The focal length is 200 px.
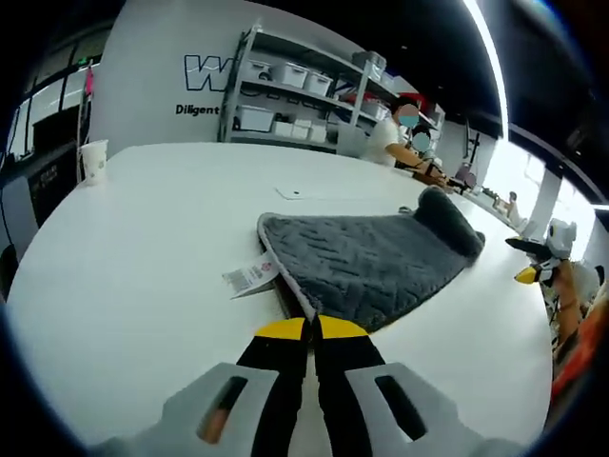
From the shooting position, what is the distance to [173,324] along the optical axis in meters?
0.105

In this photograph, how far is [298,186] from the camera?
0.422m

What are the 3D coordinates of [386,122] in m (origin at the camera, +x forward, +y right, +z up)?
(1.388, 0.640, 0.859)

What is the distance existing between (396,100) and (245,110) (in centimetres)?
149.9

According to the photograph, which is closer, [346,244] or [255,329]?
[255,329]

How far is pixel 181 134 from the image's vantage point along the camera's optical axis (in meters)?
1.840

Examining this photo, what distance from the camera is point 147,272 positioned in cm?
13.3

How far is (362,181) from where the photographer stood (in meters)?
0.621

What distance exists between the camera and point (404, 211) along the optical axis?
43.4 centimetres

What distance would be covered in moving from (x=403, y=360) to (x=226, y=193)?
32.6 cm

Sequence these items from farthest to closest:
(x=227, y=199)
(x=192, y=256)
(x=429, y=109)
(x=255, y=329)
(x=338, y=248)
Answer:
(x=429, y=109) → (x=227, y=199) → (x=338, y=248) → (x=192, y=256) → (x=255, y=329)

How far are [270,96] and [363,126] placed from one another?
167.6 cm

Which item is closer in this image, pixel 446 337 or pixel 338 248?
pixel 446 337

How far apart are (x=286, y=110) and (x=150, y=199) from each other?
2677 mm

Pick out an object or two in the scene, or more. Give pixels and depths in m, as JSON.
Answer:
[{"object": "gray towel", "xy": [371, 261], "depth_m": 0.211}, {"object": "white table", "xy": [143, 248], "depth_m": 0.155}]

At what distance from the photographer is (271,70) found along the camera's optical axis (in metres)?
1.637

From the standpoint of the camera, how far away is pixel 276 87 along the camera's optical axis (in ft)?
5.227

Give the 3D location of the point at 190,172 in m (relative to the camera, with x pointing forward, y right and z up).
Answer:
(0.371, -0.253, 0.119)
